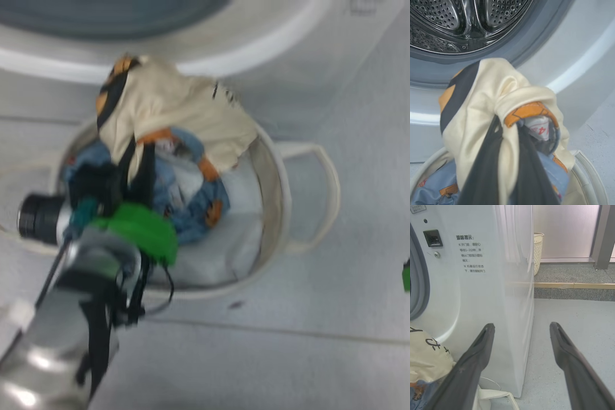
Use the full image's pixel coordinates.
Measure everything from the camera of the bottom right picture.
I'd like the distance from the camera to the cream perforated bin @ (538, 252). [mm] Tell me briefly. Estimated at 813 mm.
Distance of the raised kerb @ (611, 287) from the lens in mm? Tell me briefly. Looks like 784 mm.
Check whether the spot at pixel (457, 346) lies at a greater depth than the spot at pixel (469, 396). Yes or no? yes
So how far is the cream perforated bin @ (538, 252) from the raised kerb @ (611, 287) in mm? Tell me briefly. Roughly 480 mm.
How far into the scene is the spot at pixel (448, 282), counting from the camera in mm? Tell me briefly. 239 mm.
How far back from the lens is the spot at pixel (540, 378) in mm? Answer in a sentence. That's 499 mm.
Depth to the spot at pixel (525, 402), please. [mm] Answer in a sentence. It's roughly 442 mm from the lens.
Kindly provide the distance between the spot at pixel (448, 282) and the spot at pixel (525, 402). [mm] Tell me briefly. Somewhere around 426 mm.
